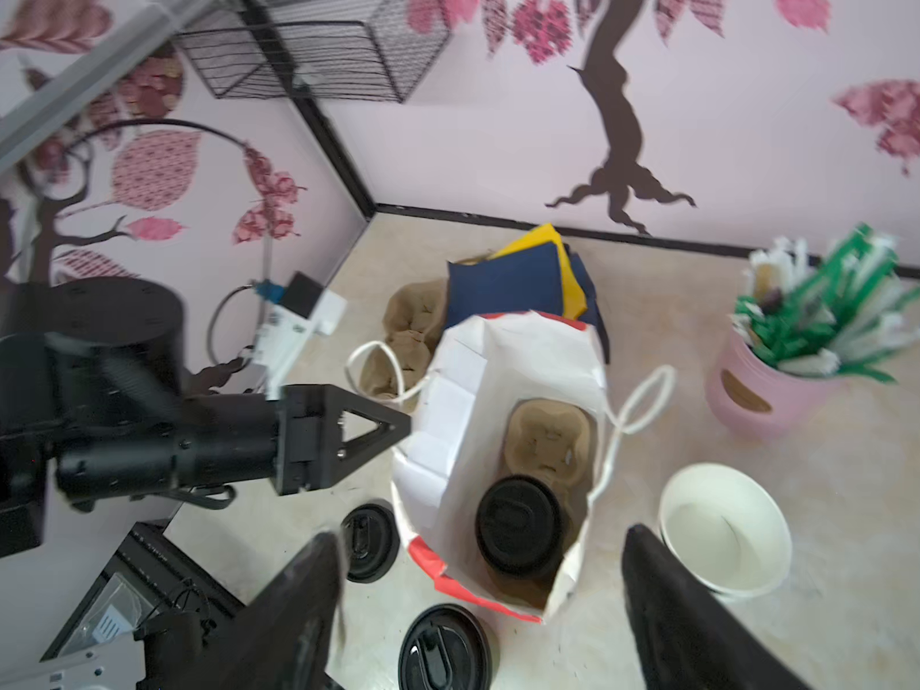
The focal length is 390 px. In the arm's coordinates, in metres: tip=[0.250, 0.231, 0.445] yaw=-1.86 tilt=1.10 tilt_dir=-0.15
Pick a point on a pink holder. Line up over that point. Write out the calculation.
Pink holder: at (761, 401)
Going straight down, the gripper lands at: (555, 590)
Offset right in the image ≈ 0.219 m
Offset up in the image ≈ 0.160 m
Image right, in the arm's axes = (cos(yaw), sin(yaw)) = (cos(-1.86), sin(-1.86)) = (-0.285, -0.958)
Image up, in the arm's axes = (-sin(yaw), cos(yaw)) = (0.958, -0.285)
Move = offset right · image right + offset up · image up = 0.219 · (-0.285, -0.958) + 0.160 · (0.958, -0.285) = (0.091, -0.255) m
New position = tip + move = (0.250, 0.231) + (0.091, -0.255) = (0.341, -0.024) m
Distance to move = √(0.091² + (-0.255)²) = 0.271 m
Already lined up (within 0.02 m)? 0.271 ≥ 0.02, so no
